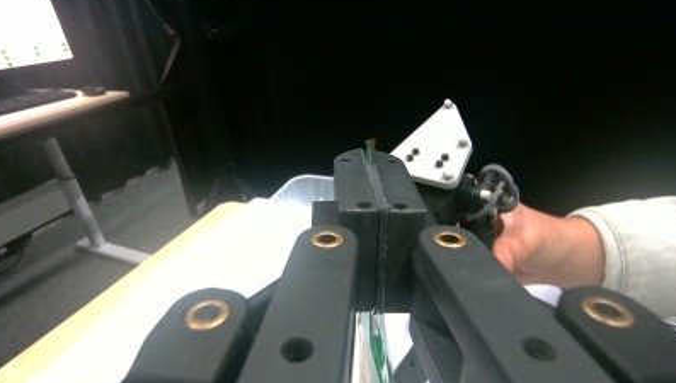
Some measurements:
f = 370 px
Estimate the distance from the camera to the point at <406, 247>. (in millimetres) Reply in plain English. About 89 millimeters from the camera.
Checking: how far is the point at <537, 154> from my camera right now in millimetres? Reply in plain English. It's 882 millimeters away.
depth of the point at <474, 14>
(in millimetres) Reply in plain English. About 830 millimeters from the camera.
